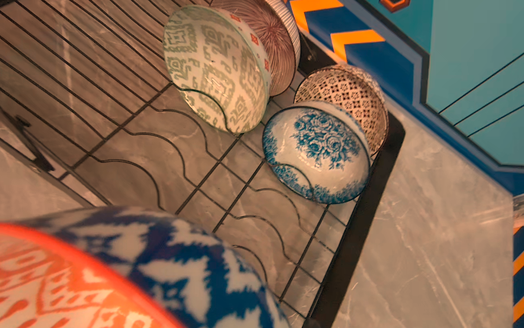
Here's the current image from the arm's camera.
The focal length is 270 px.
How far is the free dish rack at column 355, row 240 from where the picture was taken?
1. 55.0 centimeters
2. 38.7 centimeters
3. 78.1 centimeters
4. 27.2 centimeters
4.
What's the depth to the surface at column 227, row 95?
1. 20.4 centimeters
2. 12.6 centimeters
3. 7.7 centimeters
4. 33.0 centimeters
4.
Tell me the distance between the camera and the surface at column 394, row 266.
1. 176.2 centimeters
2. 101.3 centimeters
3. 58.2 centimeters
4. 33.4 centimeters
4.
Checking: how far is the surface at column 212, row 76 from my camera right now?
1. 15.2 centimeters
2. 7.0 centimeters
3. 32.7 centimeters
3.
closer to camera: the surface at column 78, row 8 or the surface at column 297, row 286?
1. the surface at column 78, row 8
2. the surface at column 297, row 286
2.
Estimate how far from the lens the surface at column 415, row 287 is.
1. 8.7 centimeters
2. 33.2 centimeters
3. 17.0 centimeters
2.
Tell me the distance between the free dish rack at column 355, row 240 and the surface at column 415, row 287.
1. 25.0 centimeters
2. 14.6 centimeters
2.
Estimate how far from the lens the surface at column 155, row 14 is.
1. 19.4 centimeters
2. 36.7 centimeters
2.
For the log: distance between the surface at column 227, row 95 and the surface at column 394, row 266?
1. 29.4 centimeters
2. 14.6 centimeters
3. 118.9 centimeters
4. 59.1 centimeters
1.
